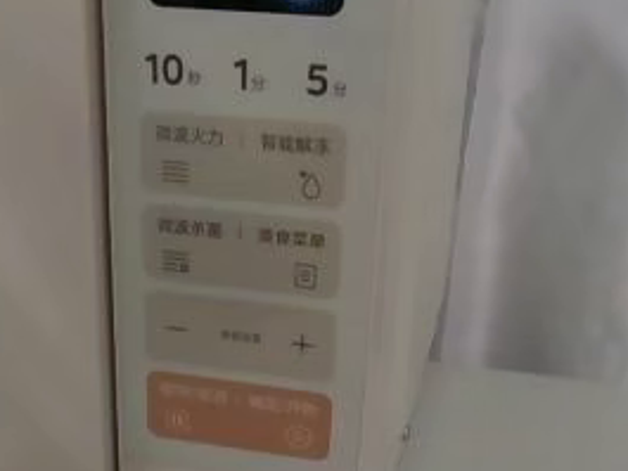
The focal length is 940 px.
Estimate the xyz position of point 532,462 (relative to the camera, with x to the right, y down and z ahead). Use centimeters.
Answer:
(10.4, 10.8, 43.6)

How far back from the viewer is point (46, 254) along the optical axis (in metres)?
0.283

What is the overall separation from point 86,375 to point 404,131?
124 mm

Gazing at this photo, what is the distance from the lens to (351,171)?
257 millimetres

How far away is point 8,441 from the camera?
30.6cm

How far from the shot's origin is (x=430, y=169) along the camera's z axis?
1.144 feet

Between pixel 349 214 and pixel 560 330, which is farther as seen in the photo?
pixel 560 330

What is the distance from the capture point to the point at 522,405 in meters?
0.493

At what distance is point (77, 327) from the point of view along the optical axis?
287mm

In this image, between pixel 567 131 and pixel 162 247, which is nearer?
pixel 162 247

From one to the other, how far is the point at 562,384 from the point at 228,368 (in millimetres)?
297

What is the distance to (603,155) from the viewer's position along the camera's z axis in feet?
1.909

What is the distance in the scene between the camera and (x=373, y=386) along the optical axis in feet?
0.913

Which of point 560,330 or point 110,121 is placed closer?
point 110,121

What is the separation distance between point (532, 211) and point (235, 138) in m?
0.375

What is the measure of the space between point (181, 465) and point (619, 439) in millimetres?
263

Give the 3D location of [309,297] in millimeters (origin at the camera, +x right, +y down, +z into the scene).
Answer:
(-1, 18, 269)

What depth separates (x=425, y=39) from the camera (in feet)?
0.934

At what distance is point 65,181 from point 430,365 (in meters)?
0.309

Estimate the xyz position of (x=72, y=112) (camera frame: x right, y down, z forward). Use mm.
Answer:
(-68, -34, 269)

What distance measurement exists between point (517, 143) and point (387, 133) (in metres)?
0.354
